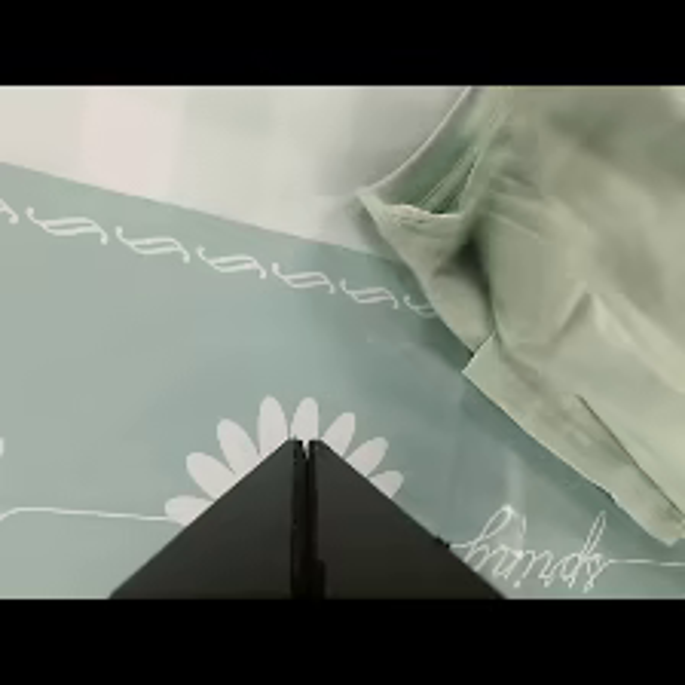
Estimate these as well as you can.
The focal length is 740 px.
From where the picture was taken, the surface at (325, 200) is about 34.3 centimetres away.
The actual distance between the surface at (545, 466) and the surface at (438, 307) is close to 10.9 centimetres.
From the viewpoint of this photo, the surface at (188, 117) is 31.7 centimetres away.
